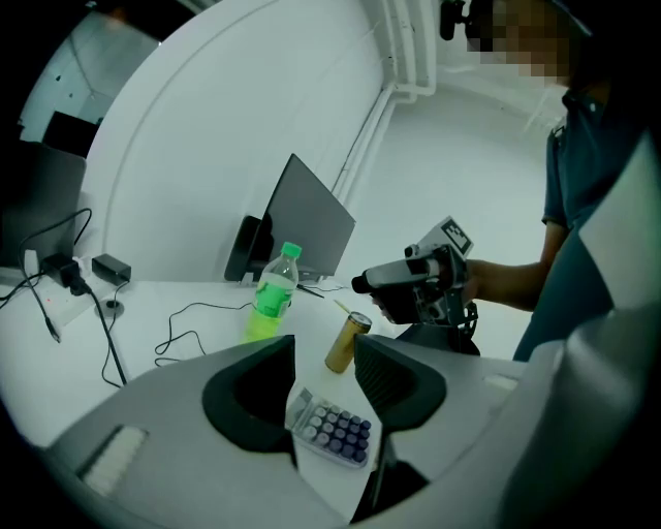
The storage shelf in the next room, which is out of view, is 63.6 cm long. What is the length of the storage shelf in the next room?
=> The storage shelf is 63.6 cm long.
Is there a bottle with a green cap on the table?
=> Yes, there is.
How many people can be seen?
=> One person can be seen.
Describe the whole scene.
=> A gripper with dark jaws reaches over a white table that holds a drink bottle, a can, a clear container of small round items and some loose cables. A dark monitor stands near a white wall at the back. On the right, a person in a dark teal shirt holds a black and grey device.
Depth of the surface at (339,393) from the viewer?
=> 26.3 cm
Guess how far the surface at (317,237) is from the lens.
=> 65.1 cm
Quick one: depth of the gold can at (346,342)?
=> 31.3 cm
